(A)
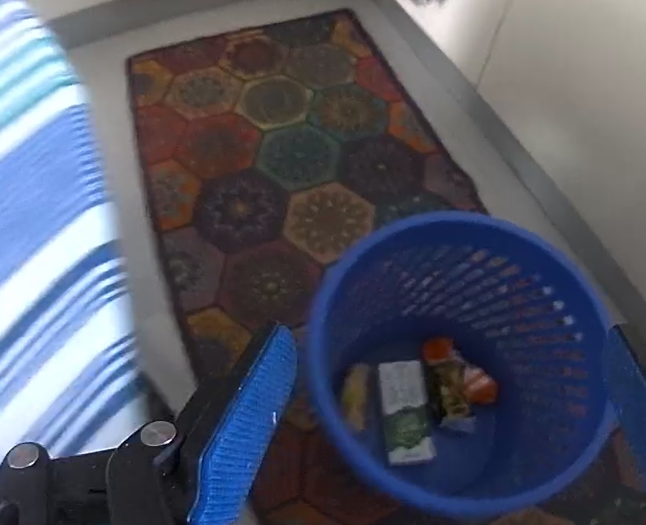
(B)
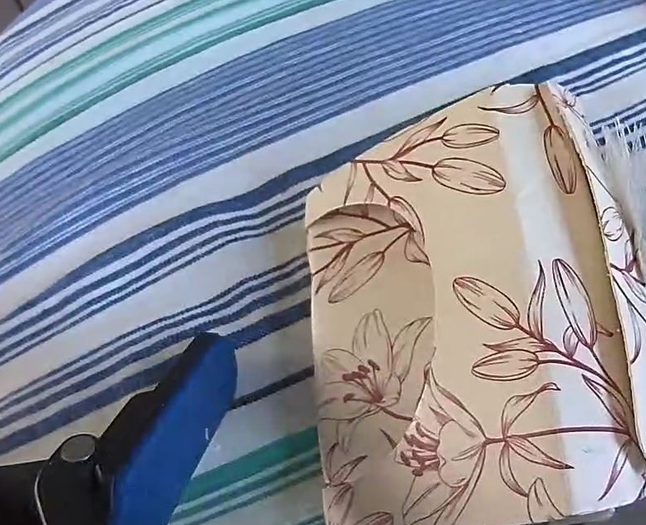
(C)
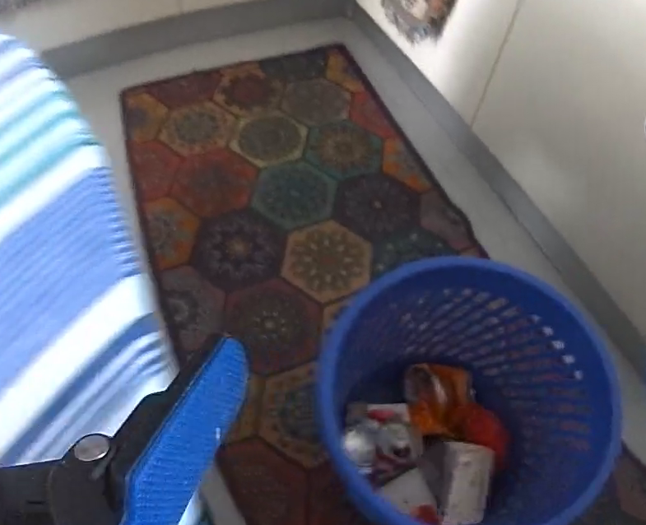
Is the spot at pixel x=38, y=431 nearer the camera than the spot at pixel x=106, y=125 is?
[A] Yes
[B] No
[A] Yes
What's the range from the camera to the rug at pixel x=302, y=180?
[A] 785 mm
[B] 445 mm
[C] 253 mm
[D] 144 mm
[A] 785 mm
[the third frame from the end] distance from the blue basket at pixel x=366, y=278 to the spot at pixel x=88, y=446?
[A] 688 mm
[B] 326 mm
[B] 326 mm
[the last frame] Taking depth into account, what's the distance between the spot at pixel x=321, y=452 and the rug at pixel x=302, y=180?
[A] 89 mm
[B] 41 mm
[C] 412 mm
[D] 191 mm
[C] 412 mm
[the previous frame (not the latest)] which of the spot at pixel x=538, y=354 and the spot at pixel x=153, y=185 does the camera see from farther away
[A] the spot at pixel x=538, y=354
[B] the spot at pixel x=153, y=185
[B] the spot at pixel x=153, y=185
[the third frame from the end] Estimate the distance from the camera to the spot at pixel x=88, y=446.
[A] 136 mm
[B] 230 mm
[A] 136 mm
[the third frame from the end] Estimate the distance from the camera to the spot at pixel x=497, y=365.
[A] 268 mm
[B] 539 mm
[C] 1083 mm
[B] 539 mm
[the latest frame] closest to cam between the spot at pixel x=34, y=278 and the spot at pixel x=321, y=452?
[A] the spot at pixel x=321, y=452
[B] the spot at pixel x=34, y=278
[B] the spot at pixel x=34, y=278
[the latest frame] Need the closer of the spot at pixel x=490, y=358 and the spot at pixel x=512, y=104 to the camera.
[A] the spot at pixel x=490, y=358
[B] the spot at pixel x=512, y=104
[A] the spot at pixel x=490, y=358
